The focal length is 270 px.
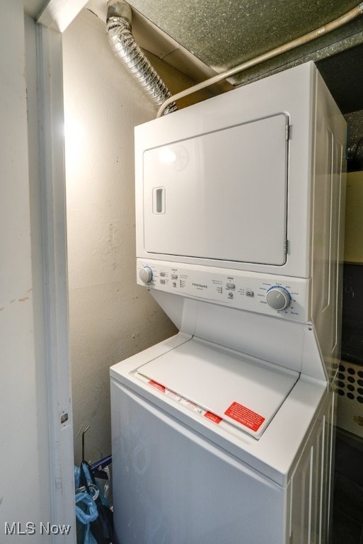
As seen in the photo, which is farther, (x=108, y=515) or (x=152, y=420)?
(x=108, y=515)

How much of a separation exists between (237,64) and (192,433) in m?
1.94

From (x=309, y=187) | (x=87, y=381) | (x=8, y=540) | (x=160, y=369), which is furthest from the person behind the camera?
(x=87, y=381)

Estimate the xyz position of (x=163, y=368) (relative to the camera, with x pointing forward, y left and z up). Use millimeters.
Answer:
(1372, 89, -483)

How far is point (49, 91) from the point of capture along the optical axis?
71 centimetres

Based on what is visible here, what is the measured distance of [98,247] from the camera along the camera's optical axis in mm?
1630

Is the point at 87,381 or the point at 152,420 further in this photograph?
the point at 87,381

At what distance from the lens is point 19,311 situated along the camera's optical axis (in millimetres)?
654

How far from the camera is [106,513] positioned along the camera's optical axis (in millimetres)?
1475

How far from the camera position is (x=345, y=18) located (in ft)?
3.86

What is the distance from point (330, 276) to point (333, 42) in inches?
45.6

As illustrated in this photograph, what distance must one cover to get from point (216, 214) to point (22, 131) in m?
0.76

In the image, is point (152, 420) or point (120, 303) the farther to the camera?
point (120, 303)

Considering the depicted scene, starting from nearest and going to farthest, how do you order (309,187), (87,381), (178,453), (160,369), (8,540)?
(8,540), (309,187), (178,453), (160,369), (87,381)

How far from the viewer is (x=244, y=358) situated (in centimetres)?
143

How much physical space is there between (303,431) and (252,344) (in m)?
0.45

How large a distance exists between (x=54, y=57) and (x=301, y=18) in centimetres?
119

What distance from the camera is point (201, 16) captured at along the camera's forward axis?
4.18ft

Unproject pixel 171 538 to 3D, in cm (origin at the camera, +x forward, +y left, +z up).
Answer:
(116, 4, -113)

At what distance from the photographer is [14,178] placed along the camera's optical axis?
63 centimetres

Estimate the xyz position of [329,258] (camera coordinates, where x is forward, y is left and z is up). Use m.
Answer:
(1.23, -0.66, 0.06)

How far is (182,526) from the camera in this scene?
3.65ft

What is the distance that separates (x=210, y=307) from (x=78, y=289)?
2.47 feet
